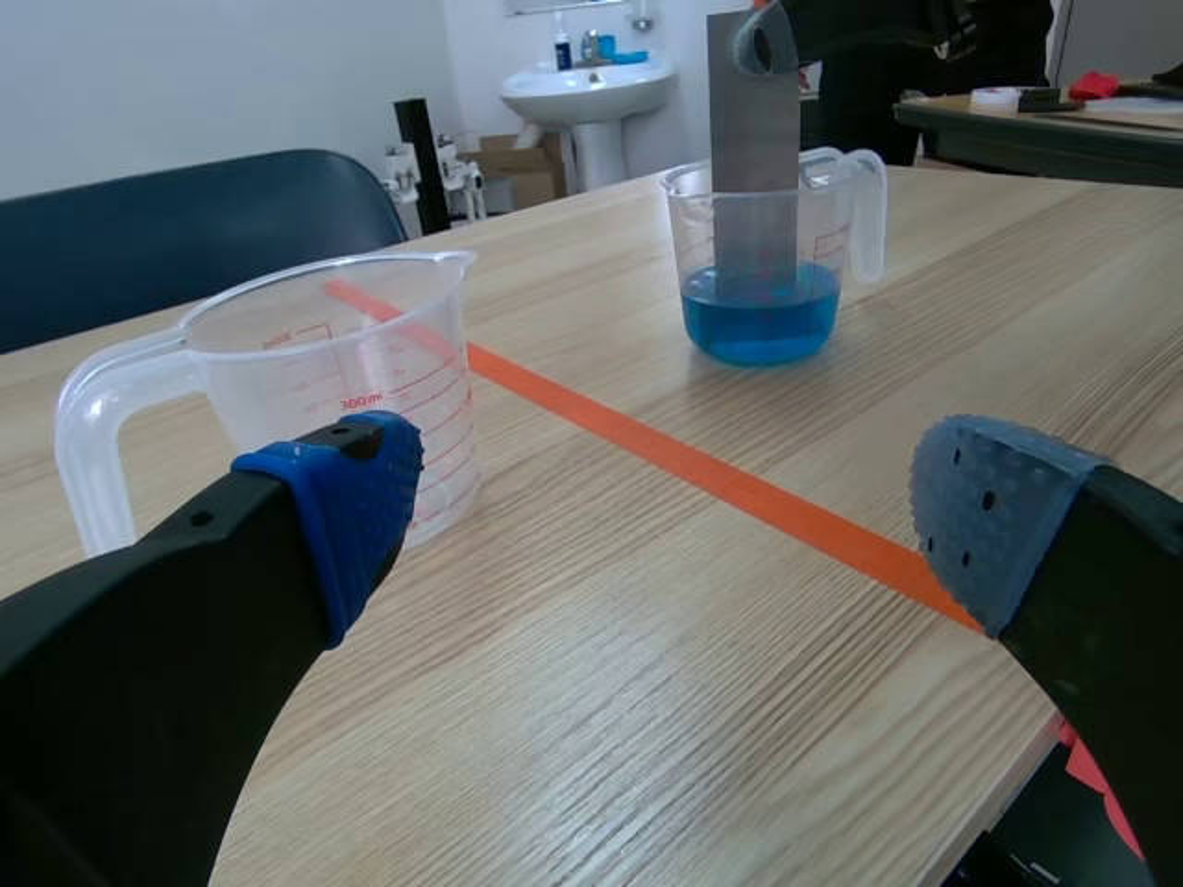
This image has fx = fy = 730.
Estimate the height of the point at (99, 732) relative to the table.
10.4 cm
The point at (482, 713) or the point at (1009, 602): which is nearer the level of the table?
The point at (482, 713)
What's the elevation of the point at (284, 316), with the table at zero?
7.2 cm
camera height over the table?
15.3 cm
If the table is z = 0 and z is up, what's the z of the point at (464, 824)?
0.0 cm
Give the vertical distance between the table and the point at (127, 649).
10.8 cm
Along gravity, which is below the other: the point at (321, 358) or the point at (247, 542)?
The point at (321, 358)
